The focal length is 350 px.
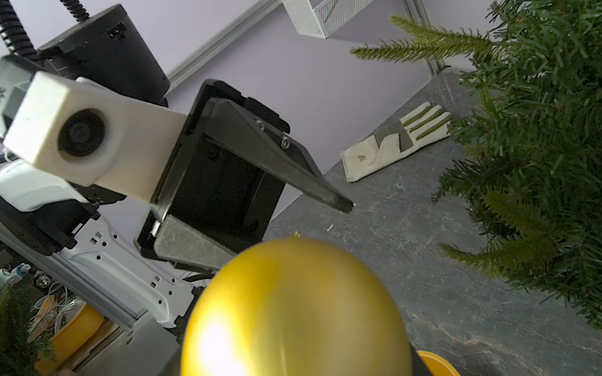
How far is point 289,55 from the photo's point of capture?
2.587ft

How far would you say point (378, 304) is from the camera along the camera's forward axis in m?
0.08

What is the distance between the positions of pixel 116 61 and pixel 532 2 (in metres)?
0.28

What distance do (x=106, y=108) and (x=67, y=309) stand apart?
0.94m

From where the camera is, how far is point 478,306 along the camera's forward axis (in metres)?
0.47

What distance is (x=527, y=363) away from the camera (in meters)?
0.41

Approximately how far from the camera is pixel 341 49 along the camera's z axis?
828mm

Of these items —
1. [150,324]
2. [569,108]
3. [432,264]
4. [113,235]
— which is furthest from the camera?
[150,324]

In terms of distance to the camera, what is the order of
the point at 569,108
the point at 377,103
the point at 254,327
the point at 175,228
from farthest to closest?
the point at 377,103
the point at 569,108
the point at 175,228
the point at 254,327

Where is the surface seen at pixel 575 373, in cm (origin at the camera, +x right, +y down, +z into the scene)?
(28.4, 17.8, 38.2)

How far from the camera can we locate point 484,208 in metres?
0.27

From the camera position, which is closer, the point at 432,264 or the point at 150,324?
the point at 432,264

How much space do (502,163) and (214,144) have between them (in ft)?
0.76

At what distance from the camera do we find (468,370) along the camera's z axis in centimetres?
43.5

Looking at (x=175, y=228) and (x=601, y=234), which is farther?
(x=601, y=234)

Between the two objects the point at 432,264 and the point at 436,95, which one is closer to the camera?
the point at 432,264

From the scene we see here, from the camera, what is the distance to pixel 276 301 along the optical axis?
70 millimetres

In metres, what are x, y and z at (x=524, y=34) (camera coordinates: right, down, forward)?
(0.178, -0.115, 0.276)

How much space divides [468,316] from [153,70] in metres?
0.47

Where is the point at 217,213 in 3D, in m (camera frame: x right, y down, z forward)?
(-0.044, 0.012, 0.182)

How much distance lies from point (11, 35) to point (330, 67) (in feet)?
2.44

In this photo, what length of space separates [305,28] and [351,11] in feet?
0.32

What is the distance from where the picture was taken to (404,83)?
0.92 m
